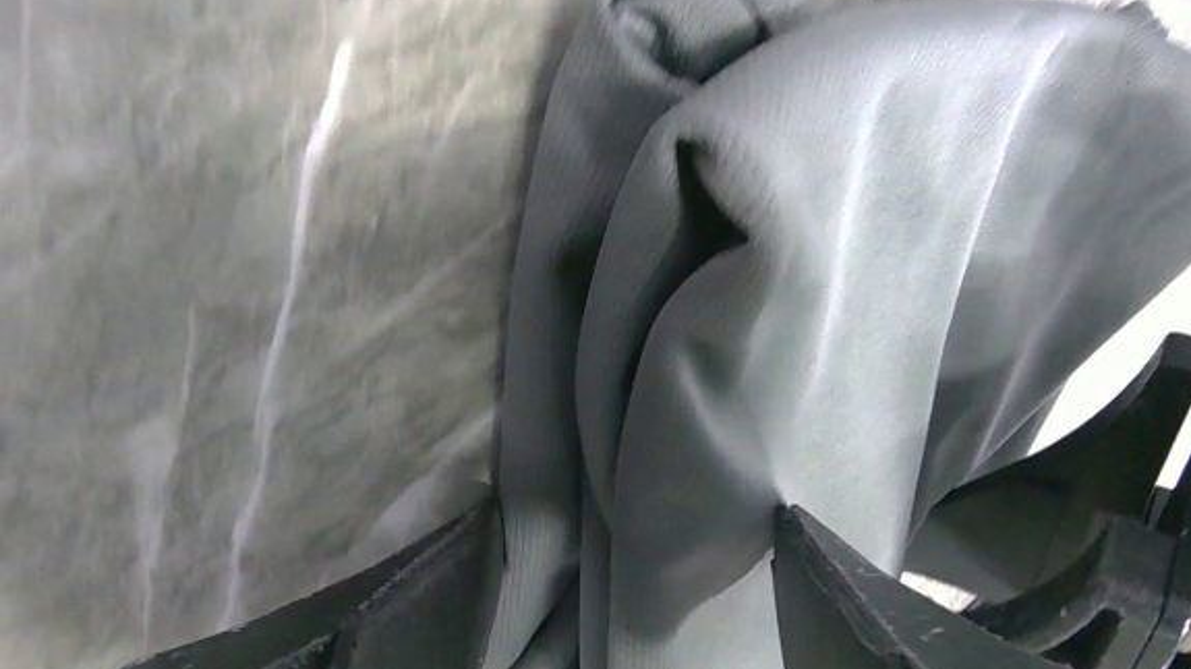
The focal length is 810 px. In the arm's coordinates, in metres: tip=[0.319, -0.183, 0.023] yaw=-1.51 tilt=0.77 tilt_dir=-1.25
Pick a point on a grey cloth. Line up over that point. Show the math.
Grey cloth: at (817, 268)
Going straight down, the gripper lands at: (627, 519)
Error right in the picture: about 0.027 m
Error up in the picture: about 0.047 m
Picture right, in the arm's axes = (cos(yaw), sin(yaw)) = (cos(-1.51), sin(-1.51)) = (0.061, -0.998)
Picture up, in the arm's axes = (-sin(yaw), cos(yaw)) = (0.998, 0.061)
Move = error right * picture right + error up * picture up = 0.027 * (0.061, -0.998) + 0.047 * (0.998, 0.061) = (0.049, -0.024) m
Goal = tip + move = (0.319, -0.183) + (0.049, -0.024) = (0.368, -0.207) m
Distance to move = sqrt(0.049^2 + (-0.024)^2) = 0.055 m
Lined up before moving (within 0.02 m)? 0.055 >= 0.02, so no
